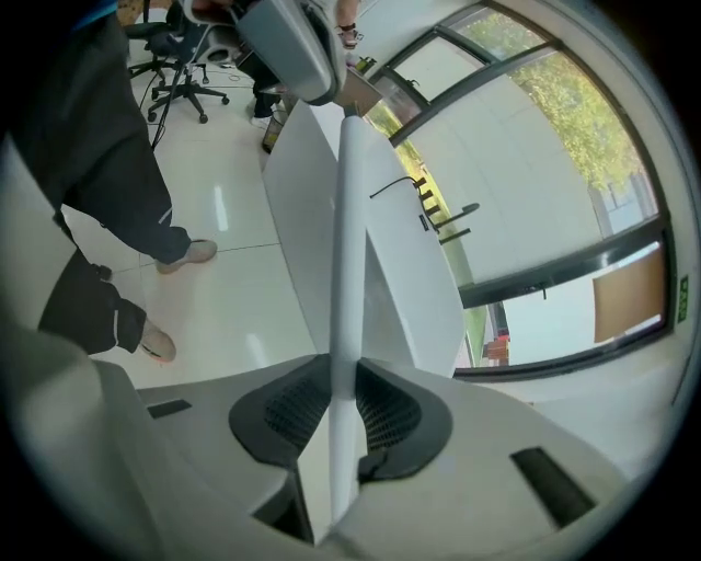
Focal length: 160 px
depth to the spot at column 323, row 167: 543 mm
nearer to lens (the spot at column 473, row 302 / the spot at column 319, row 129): the spot at column 319, row 129
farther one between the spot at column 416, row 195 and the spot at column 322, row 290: the spot at column 416, row 195
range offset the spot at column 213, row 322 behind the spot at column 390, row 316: 82 mm
